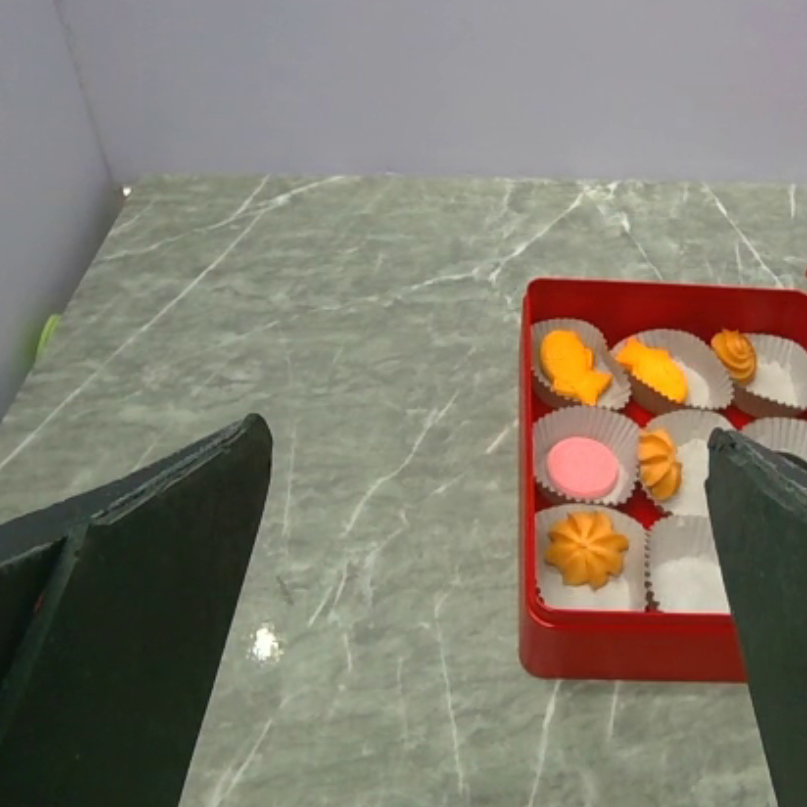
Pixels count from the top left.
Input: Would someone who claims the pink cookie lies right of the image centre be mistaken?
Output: no
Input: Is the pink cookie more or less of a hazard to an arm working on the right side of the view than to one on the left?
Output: more
